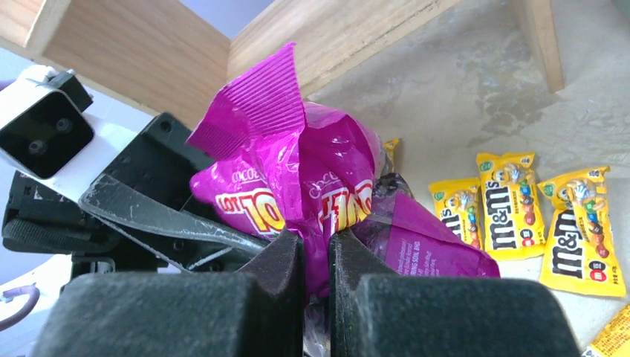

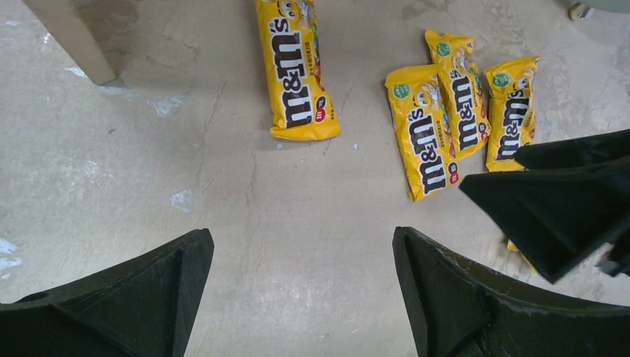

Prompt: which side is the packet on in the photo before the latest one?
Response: right

